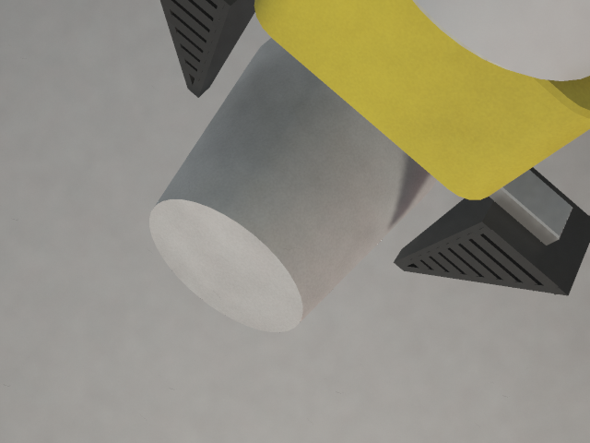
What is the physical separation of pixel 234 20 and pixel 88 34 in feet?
3.156

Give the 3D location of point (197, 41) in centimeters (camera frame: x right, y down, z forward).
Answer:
(-3.0, -5.5, 20.4)

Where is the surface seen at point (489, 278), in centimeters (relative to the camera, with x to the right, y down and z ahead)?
(6.0, 1.7, 20.5)

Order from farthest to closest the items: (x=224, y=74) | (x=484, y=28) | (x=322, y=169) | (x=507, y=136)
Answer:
1. (x=224, y=74)
2. (x=322, y=169)
3. (x=507, y=136)
4. (x=484, y=28)

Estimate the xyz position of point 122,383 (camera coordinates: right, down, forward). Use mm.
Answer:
(-267, 250, 1037)

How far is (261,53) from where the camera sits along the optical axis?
0.832 feet

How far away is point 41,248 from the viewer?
1.051 m

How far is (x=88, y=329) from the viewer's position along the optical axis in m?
1.043

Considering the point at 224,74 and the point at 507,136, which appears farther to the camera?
the point at 224,74

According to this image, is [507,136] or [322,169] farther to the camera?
[322,169]

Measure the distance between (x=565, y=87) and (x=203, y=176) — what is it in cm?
11.4

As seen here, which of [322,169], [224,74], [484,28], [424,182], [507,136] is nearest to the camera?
[484,28]

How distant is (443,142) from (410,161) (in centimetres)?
7.3

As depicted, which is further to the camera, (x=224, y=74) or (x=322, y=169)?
(x=224, y=74)

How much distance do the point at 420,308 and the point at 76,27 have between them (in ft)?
2.316

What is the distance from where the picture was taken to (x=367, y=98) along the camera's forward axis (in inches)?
6.60

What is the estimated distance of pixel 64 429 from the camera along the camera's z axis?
3.390ft

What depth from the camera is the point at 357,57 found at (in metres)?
0.160

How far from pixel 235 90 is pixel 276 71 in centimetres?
1.8

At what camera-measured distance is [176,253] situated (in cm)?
23.9

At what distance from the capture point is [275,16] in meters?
0.166

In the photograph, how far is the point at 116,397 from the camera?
103.6cm

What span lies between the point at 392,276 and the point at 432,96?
0.906m
